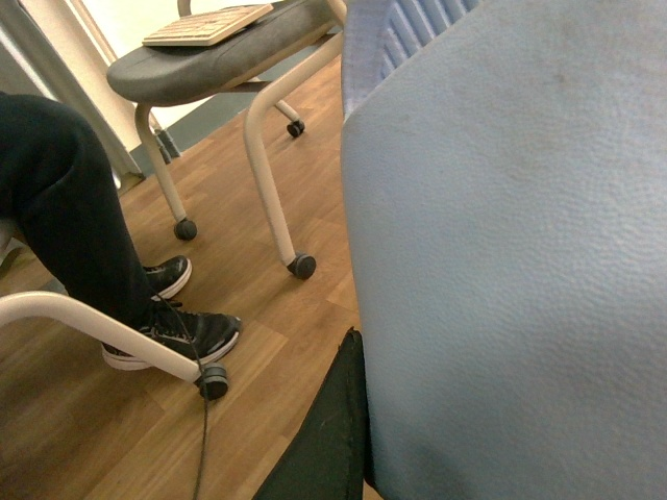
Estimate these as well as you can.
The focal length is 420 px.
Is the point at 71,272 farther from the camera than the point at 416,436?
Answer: yes
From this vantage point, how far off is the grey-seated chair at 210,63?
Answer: 69.6 cm
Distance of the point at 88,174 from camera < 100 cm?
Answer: yes
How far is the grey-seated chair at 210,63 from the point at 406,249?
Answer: 73.8 cm
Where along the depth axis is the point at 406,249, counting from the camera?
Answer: 7.0 cm
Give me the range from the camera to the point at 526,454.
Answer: 6.0 cm
